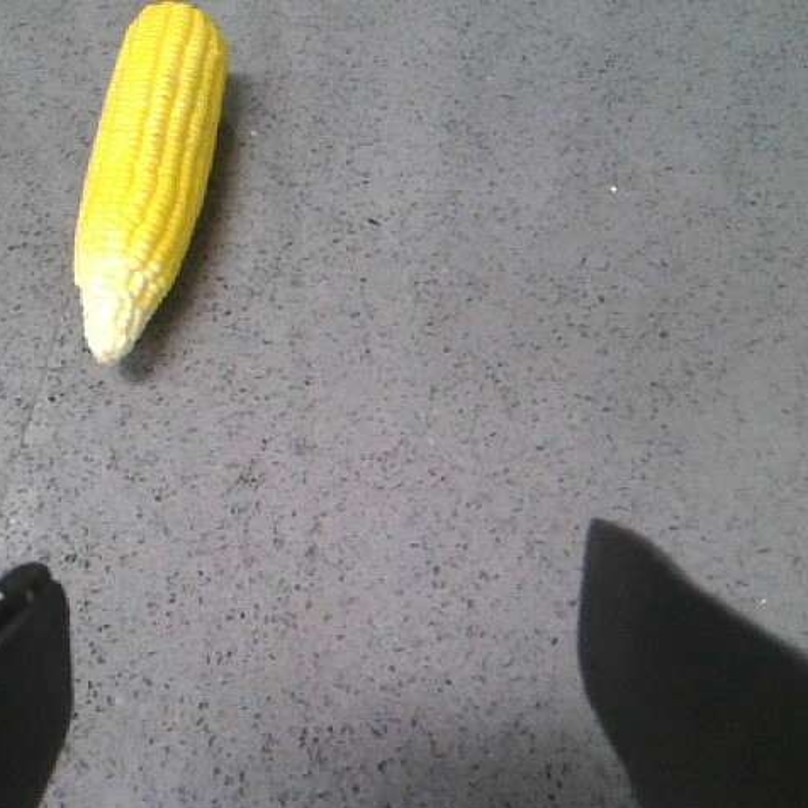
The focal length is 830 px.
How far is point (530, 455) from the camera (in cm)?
29.4
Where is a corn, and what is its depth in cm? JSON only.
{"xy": [151, 160], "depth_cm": 32.5}
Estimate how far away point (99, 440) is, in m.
0.306
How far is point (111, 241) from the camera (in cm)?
30.8
